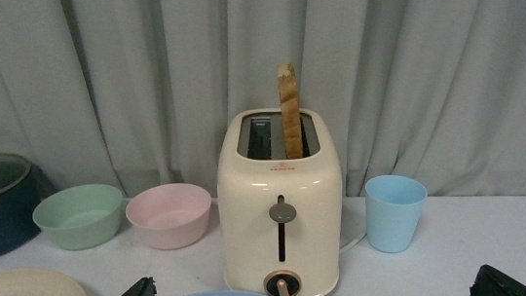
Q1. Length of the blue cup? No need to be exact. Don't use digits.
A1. Four inches.

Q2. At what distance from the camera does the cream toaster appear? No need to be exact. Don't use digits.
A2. Fourteen inches.

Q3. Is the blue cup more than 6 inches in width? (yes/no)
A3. No.

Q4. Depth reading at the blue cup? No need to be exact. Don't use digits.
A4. Nineteen inches.

